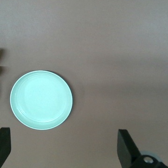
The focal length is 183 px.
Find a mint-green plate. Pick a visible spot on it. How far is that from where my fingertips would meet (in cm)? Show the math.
Where the fingertips would meet: pixel (64, 139), depth ≈ 16.4 cm
Mint-green plate: pixel (42, 99), depth ≈ 60.0 cm
Forward = object depth - fingertip depth = 60.0 - 16.4 = 43.6 cm
Right of the fingertips ≈ -10.2 cm
Down from the fingertips ≈ 3.4 cm
Distance = √(forward² + right² + down²) = √(43.6² + (-10.2)² + 3.4²) = 44.9 cm
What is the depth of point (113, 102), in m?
0.615
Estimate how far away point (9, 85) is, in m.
0.595
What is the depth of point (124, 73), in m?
0.599
